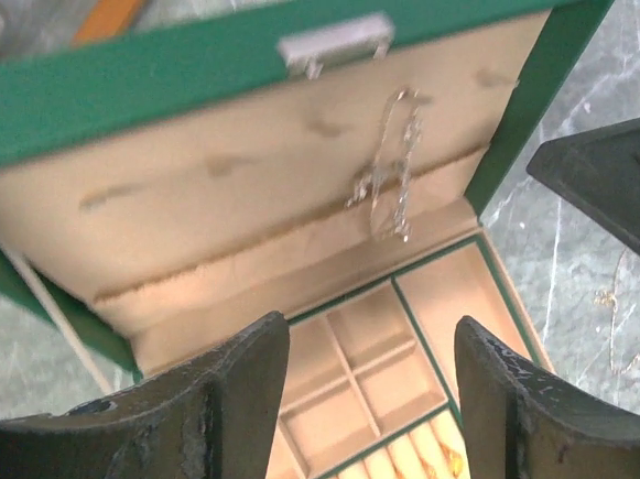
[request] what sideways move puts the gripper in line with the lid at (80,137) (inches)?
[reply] Something like 2.6 in left.
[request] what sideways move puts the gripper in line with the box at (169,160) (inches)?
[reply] Something like 2.7 in left.
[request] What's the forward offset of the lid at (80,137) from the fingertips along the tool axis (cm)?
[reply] 1.2 cm from the fingertips.
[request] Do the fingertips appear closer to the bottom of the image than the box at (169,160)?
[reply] Yes.
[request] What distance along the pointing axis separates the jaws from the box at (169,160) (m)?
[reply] 0.046 m in the pointing direction.
